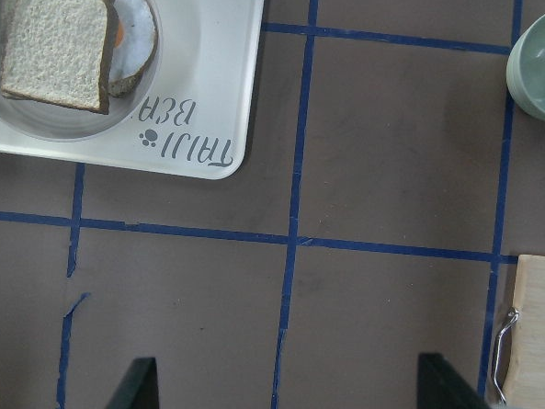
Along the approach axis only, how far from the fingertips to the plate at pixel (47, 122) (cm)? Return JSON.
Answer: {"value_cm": 32.2}
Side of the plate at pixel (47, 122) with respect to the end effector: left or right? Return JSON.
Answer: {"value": "left"}
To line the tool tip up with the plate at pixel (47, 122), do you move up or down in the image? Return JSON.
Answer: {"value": "up"}
